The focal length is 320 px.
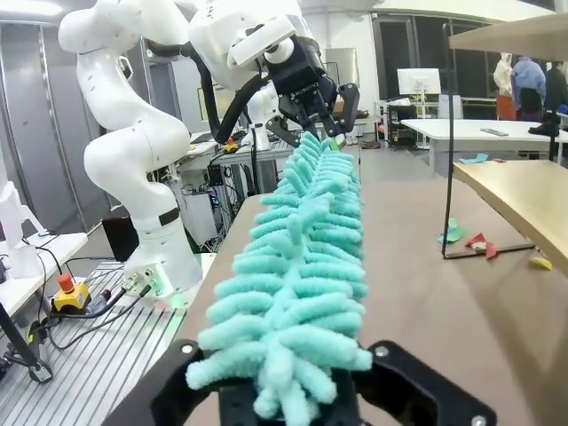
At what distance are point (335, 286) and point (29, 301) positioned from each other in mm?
987

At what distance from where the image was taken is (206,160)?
2212 millimetres

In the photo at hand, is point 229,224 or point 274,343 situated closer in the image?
point 274,343

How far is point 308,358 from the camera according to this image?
3.46 inches

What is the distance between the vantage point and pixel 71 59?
307.4 cm

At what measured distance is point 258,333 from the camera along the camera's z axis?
0.311 ft

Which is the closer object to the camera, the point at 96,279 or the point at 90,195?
the point at 96,279

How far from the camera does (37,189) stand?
277.3 centimetres

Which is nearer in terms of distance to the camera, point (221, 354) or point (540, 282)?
point (221, 354)

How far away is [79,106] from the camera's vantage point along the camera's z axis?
11.167 ft

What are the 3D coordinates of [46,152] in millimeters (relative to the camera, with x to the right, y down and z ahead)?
(-2736, -806, 2885)

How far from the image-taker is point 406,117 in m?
4.854

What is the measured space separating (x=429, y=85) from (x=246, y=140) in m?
3.875

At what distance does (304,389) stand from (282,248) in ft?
0.187

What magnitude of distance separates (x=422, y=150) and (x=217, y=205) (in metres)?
3.671

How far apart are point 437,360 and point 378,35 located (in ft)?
21.407

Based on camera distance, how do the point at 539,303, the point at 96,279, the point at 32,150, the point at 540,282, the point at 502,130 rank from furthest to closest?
the point at 32,150, the point at 502,130, the point at 96,279, the point at 540,282, the point at 539,303

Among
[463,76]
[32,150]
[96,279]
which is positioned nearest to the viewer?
[96,279]

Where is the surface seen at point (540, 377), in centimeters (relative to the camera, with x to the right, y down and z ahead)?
(28.0, 16.9, 23.5)

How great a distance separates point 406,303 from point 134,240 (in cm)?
205.5

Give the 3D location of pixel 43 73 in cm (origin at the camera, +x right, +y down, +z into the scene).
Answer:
(-276.7, -170.8, 260.6)

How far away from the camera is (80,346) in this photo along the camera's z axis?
56.8cm

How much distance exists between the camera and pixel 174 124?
66.9 cm
